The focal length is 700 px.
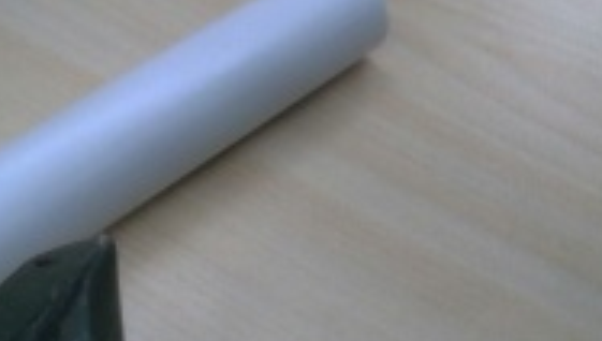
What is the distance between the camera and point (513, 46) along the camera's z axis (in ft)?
0.646

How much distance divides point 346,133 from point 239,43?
0.113ft

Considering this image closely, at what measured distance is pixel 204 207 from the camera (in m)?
0.160

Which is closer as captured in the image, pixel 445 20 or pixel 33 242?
pixel 33 242

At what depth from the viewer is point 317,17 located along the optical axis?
169mm

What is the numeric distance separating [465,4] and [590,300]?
9.6 centimetres

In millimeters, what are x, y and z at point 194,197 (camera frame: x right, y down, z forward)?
(-24, 6, 161)

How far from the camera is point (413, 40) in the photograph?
0.642 feet

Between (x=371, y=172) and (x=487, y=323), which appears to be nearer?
(x=487, y=323)

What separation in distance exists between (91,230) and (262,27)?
60 mm

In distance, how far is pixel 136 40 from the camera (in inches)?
7.46

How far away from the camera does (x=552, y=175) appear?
171 millimetres

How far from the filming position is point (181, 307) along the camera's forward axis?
14.5 centimetres

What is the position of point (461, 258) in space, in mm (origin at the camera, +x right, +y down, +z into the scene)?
(36, 20, 156)

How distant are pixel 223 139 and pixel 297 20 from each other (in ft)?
0.109

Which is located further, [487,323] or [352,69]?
[352,69]

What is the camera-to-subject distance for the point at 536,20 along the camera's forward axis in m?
0.203

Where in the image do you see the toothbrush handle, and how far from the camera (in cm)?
(59, 172), 14.5 cm
